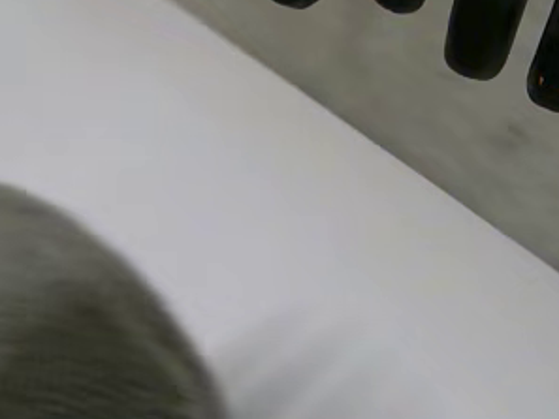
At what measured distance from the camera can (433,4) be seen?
2.087 feet

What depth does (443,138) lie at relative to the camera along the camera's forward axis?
0.658 m

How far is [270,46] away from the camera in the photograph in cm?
71.9

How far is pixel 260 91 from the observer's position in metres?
0.649

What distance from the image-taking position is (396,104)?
67.3cm

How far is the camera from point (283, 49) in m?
0.714

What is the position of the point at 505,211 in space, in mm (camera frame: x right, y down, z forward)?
(195, 2, 646)

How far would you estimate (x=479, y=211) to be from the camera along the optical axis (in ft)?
2.167

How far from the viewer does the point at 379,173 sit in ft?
2.000

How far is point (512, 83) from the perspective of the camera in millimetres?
620
